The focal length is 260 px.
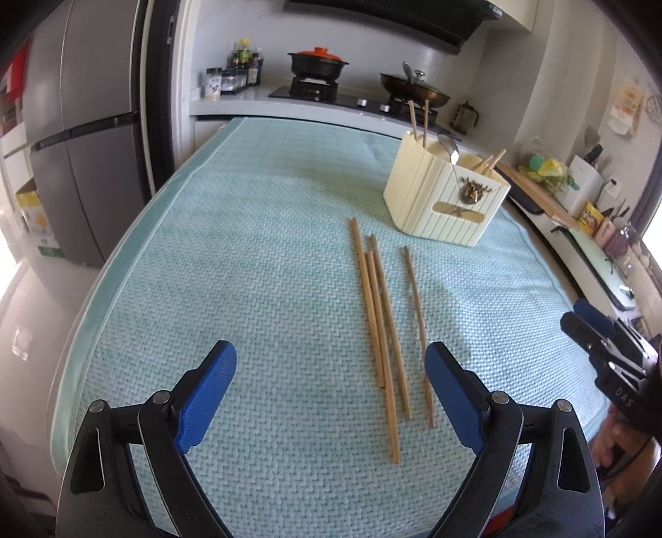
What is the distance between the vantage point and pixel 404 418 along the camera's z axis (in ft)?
0.581

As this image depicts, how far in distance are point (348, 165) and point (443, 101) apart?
726 mm

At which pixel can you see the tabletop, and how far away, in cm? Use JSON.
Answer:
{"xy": [248, 248], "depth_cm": 27.6}

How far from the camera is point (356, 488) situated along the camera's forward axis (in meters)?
0.133

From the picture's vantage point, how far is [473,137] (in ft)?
3.429

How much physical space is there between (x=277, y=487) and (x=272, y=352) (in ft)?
0.361

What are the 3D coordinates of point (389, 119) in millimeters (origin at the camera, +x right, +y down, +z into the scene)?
(203, -516, 728)

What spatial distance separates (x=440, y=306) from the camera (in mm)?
268

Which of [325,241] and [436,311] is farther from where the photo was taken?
[325,241]

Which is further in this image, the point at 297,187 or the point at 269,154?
the point at 269,154

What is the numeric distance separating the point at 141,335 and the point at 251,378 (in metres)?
0.108

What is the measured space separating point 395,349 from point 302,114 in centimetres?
72.5

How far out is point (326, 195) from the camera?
0.389m

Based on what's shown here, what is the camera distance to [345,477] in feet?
0.453

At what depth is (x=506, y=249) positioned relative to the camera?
1.356ft

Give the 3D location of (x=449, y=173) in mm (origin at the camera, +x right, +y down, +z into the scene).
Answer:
(153, -127, 280)

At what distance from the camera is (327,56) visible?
2.295ft
